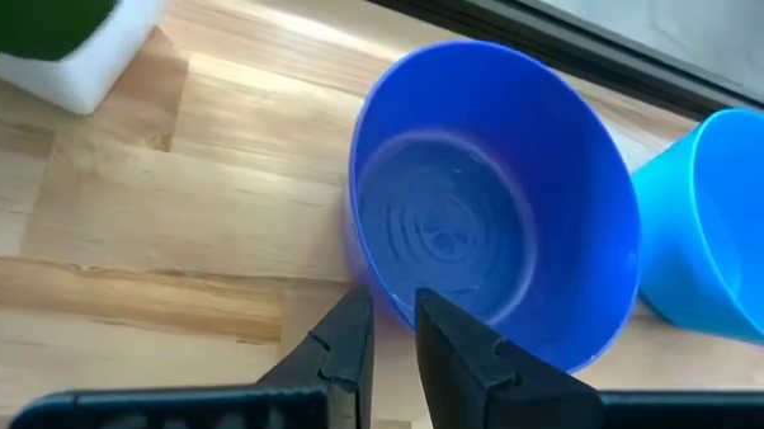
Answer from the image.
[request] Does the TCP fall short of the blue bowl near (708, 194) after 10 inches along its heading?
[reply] no
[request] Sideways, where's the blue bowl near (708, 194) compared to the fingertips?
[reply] right by 7.5 inches
